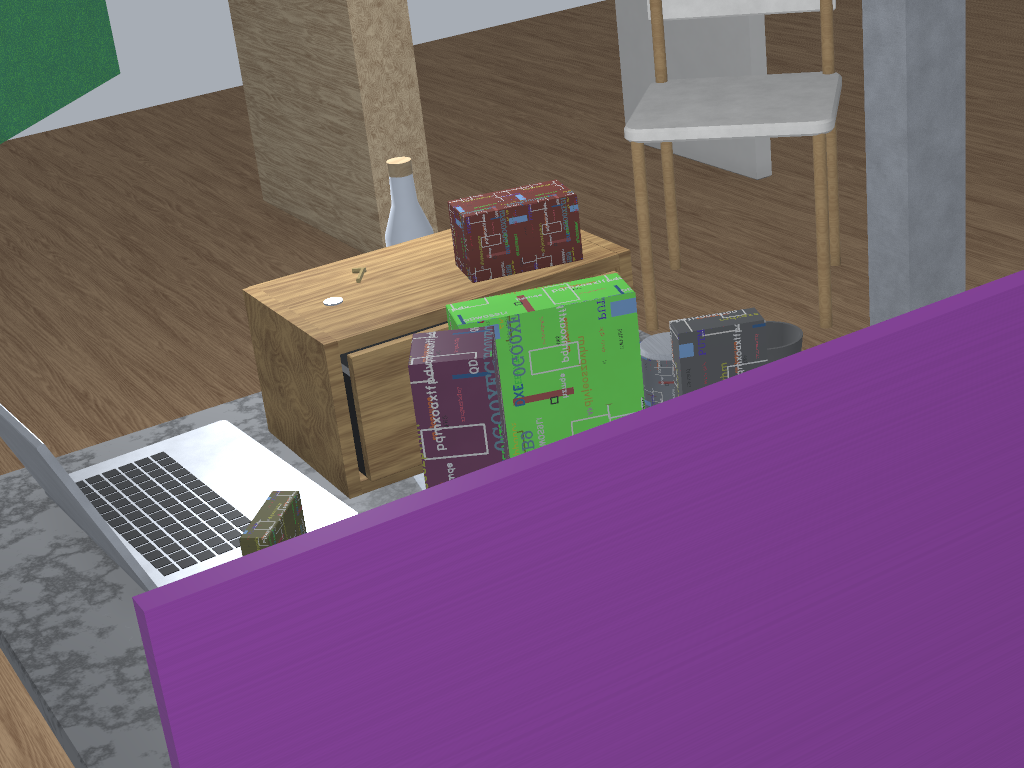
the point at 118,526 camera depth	5.5 ft
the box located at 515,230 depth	5.8 ft
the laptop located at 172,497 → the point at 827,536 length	2.6 ft
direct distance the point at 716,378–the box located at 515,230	1.0 ft
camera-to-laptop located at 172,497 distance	5.7 ft
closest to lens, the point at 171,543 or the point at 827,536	the point at 827,536
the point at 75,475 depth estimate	6.0 ft
